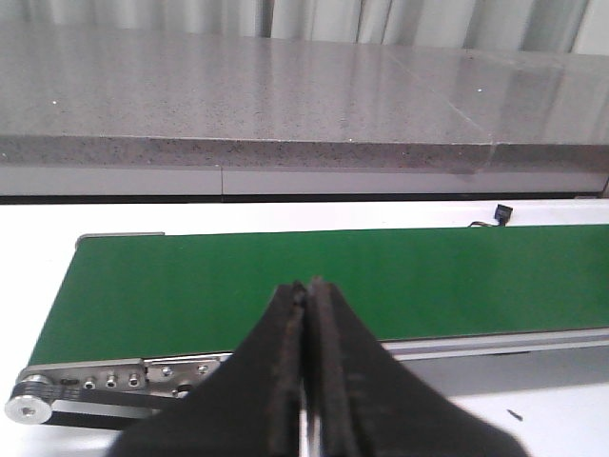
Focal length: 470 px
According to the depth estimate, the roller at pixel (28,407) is 300 mm from the camera.
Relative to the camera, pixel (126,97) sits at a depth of 695 mm.
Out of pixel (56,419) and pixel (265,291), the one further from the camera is pixel (265,291).
